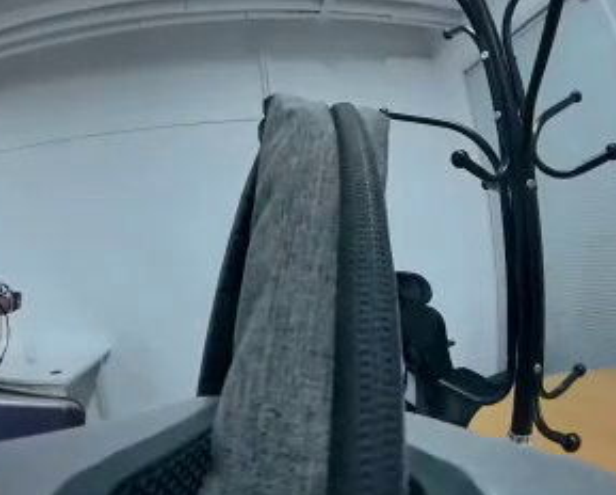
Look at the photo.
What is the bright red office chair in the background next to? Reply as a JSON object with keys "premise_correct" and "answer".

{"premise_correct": false, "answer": "The office chair in the background is black, not bright red; it is next to a stand with curved hooks."}

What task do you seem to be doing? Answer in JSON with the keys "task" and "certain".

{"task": "handling a grey fabric item near a stand with hooks, perhaps to hang it up or take it down", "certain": false}

Depth ordering question: the spot at pixel (188,129) in front of the coat rack seen at (514,171) relative to the camera?

nope

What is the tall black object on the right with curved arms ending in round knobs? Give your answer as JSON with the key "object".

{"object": "coat rack"}

Quick sanity check: the spot at pixel (220,173) more than 1.4 meters out from the camera?

yep

